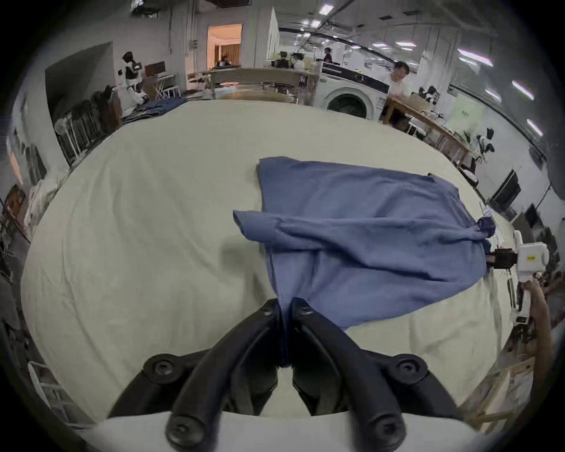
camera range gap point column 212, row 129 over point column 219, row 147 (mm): 61
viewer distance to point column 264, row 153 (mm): 328
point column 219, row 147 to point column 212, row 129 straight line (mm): 124
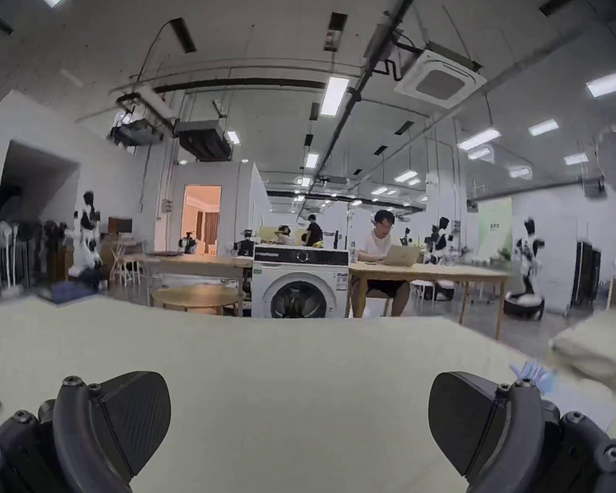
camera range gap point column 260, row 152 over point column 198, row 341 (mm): 8040
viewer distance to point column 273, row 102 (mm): 6299
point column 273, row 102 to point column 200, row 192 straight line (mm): 3572
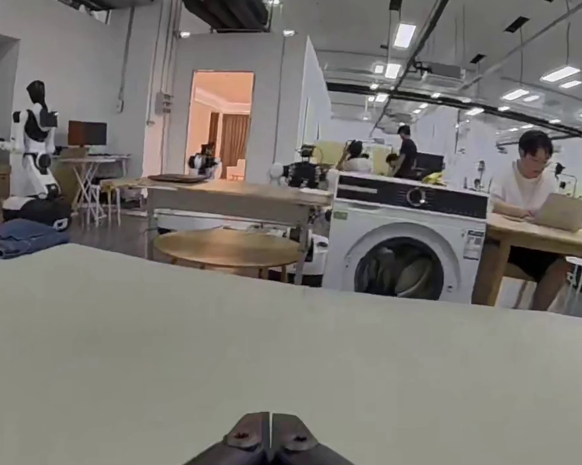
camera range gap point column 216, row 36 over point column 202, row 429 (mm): 5624
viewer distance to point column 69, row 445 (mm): 297
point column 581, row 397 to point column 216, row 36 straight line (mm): 6889
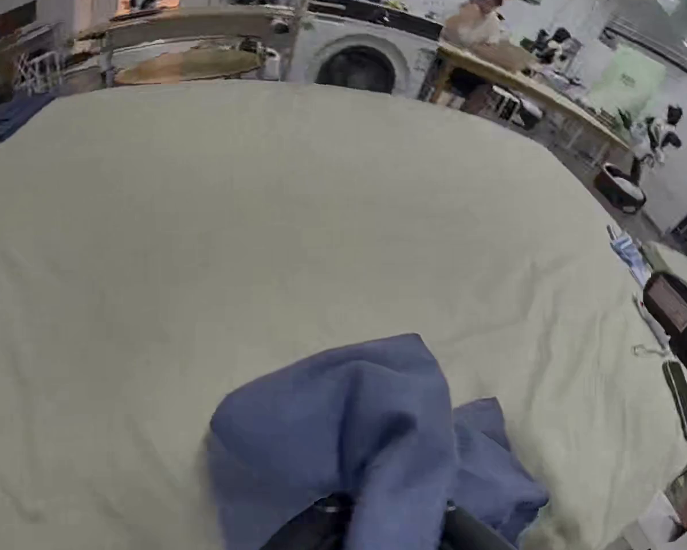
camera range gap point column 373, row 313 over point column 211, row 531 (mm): 161
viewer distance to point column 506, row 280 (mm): 420
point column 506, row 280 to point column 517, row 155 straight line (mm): 652
